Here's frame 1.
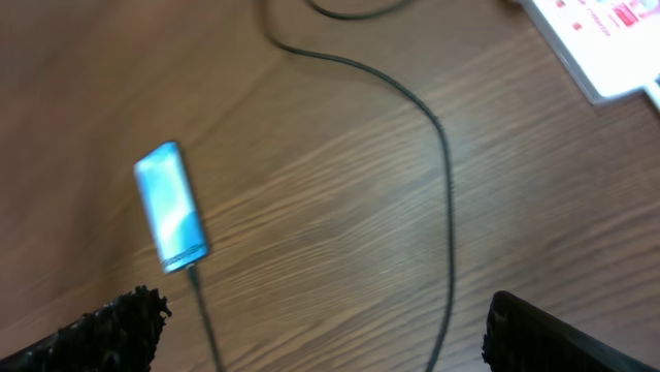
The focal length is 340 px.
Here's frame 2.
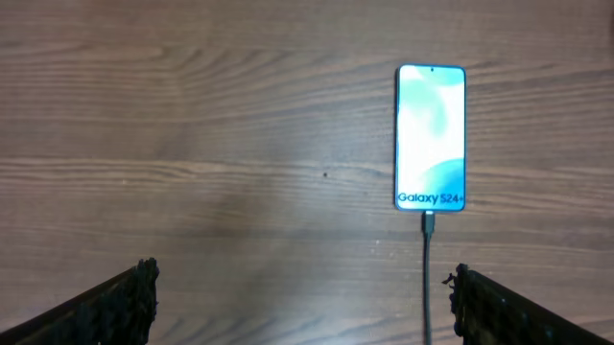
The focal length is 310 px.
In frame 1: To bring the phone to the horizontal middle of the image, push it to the right.
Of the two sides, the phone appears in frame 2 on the right.
